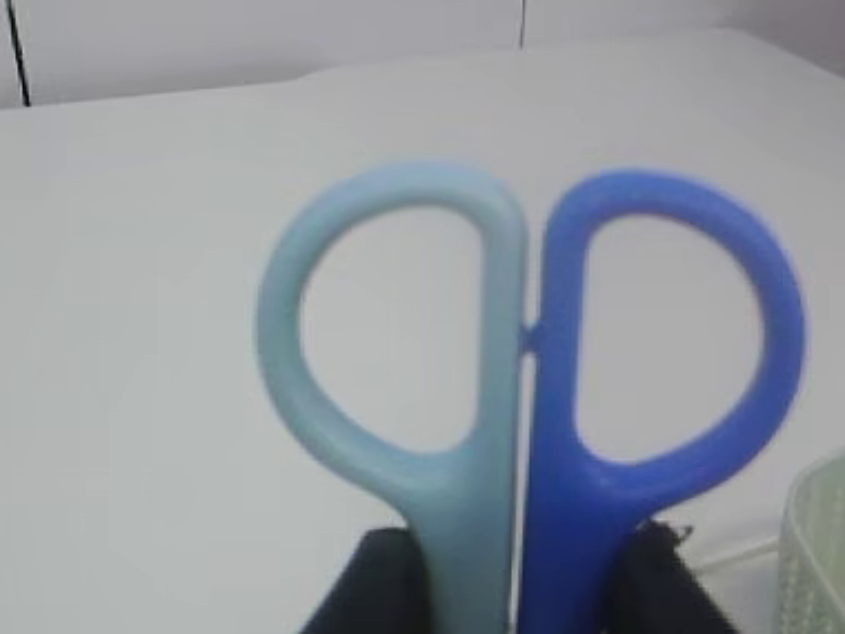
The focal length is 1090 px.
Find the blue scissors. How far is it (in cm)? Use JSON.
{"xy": [585, 501], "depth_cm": 10.9}
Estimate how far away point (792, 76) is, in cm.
89.8
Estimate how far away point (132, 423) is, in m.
0.471
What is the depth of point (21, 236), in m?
0.607
